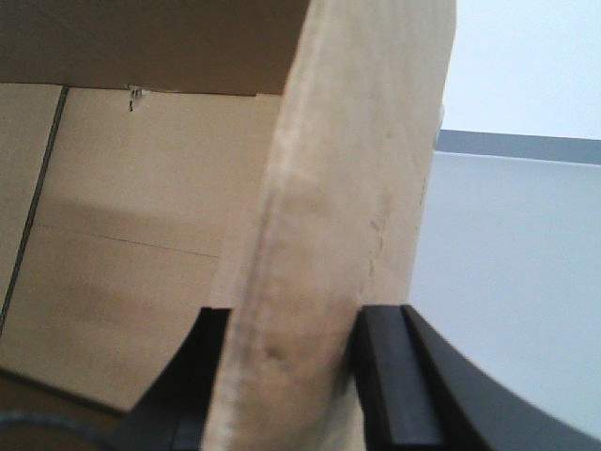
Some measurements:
[request] For this image, determine the depth of the point at (37, 101).
[reply] roughly 0.455 metres
[request] does the point at (197, 61) exceed 0.7 metres in distance from the camera
Yes or no?
[reply] no
[request] the point at (32, 231) or the box at (357, 141) nearer to camera
[reply] the box at (357, 141)
[request] So how far away from us is the point at (398, 277) in this picture?
[reply] roughly 0.174 metres
[request] When you look at this photo, can you tell me which of the two, the point at (144, 156) or the point at (407, 332), is positioned farther away from the camera that took it?
[reply] the point at (144, 156)
